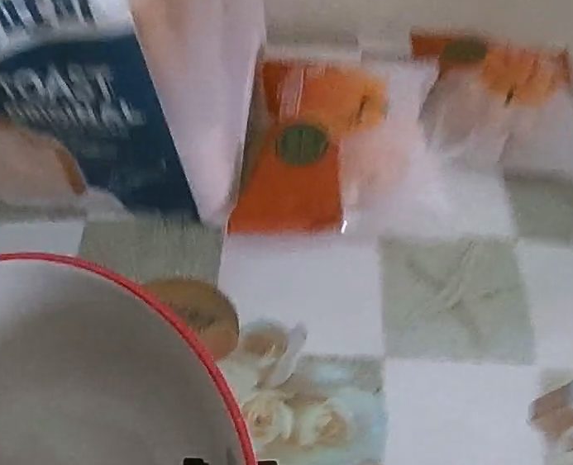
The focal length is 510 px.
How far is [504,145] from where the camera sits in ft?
0.747

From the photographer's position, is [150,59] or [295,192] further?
[295,192]

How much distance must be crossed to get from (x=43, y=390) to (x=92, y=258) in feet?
0.284

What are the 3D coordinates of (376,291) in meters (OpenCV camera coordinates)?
(0.037, 0.023, 0.206)

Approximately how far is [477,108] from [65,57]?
176 mm

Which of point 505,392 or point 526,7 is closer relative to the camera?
point 505,392

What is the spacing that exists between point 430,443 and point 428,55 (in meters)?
0.187

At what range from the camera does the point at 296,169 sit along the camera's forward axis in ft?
0.672

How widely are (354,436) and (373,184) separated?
98 millimetres

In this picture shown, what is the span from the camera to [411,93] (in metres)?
0.217

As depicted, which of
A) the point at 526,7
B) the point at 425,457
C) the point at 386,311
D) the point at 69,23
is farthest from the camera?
the point at 526,7

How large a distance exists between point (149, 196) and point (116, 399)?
0.313ft

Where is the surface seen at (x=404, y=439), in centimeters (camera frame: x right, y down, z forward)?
(4.5, 7.4, 17.2)

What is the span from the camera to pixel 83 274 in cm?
10.8

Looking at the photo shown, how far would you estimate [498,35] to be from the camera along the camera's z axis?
0.954ft

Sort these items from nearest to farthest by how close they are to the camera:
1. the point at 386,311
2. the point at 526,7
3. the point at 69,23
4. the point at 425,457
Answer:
the point at 69,23 → the point at 425,457 → the point at 386,311 → the point at 526,7

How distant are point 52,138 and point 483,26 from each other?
258mm

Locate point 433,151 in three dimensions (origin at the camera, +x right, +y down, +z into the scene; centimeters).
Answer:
(7.0, -4.0, 23.4)

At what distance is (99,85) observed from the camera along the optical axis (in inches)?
5.89

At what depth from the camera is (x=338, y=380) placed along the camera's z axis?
0.605ft

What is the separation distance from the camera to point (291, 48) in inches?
11.72

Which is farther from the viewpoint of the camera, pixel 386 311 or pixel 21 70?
pixel 386 311

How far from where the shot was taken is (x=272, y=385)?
0.183 m
